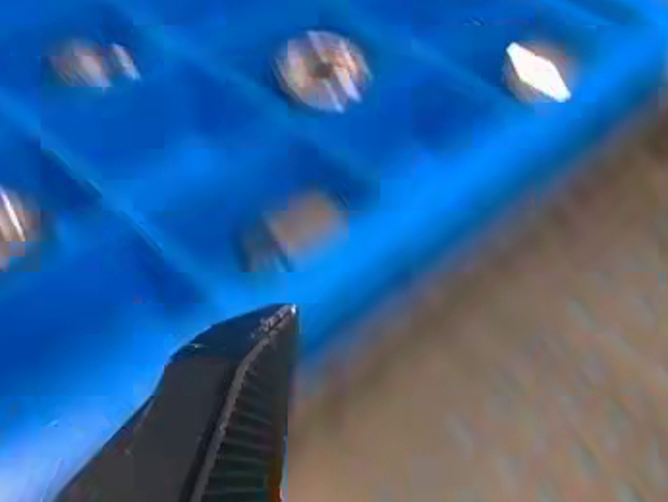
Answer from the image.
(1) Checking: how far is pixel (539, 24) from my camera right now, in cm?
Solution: 26.3
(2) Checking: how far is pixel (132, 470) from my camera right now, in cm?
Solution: 6.9
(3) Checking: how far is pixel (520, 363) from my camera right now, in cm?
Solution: 21.0
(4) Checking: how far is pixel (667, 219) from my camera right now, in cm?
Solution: 25.1
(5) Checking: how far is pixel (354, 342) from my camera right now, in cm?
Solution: 19.9
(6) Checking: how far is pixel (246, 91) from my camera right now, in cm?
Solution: 23.4
